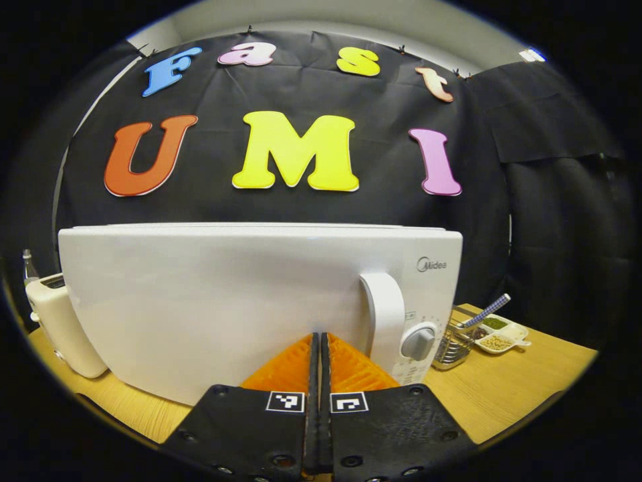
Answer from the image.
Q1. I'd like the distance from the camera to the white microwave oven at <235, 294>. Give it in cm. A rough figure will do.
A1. Roughly 13 cm.

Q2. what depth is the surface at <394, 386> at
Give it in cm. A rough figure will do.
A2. It's roughly 8 cm from the lens.

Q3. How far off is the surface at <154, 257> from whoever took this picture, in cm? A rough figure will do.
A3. I'd estimate 12 cm.

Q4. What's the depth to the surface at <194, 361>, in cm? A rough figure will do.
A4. I'd say 13 cm.

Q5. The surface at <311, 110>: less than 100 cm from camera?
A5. Yes

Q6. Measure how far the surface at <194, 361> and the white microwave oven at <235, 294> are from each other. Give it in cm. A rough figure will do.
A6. About 9 cm apart.

